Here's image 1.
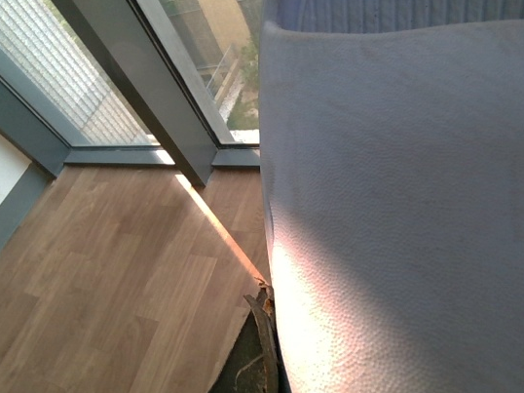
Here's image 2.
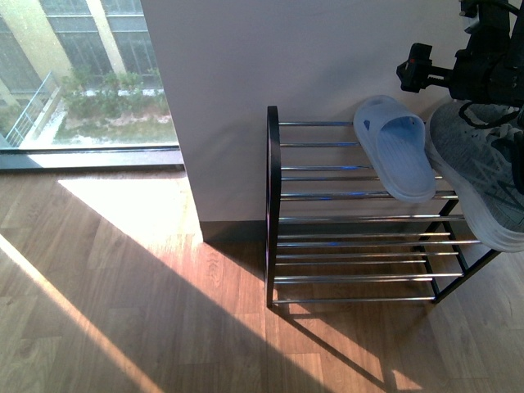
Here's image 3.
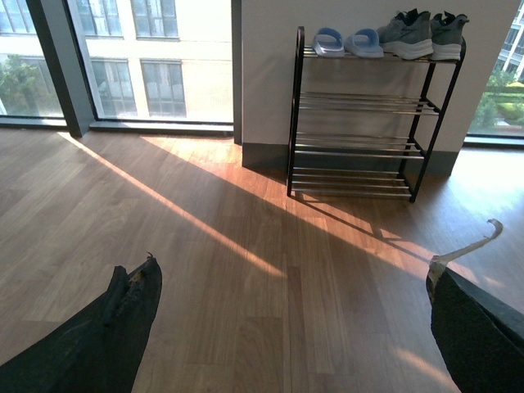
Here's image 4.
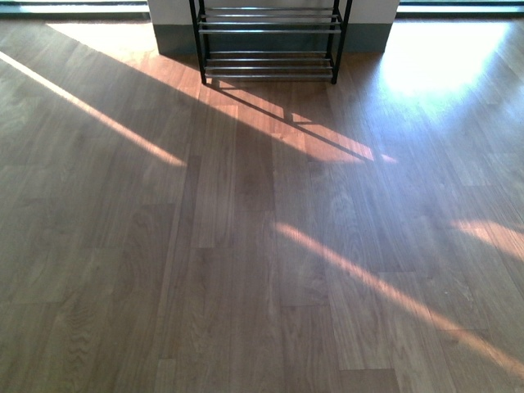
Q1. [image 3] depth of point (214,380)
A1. roughly 64.6cm

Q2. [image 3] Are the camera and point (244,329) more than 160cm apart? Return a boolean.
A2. false

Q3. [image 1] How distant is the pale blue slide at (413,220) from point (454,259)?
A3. roughly 0.9cm

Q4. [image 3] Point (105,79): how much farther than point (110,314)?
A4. roughly 154.3cm

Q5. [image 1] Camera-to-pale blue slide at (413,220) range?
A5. roughly 6.7cm

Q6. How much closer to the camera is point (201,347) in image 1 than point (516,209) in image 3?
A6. 23.7cm

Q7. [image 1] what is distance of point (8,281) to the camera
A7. roughly 132.5cm

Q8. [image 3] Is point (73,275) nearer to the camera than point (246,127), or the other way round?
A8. point (73,275)

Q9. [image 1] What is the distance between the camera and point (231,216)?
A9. roughly 114.2cm

